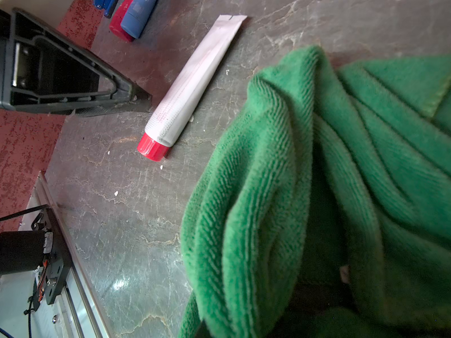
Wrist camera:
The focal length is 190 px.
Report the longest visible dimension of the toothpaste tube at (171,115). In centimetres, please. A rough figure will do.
That's around 17 centimetres.
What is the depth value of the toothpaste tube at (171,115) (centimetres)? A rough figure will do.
About 20 centimetres from the camera.
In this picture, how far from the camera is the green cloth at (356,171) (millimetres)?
Looks like 89 millimetres.
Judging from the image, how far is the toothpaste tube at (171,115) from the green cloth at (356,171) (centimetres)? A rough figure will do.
Straight line: 18 centimetres.
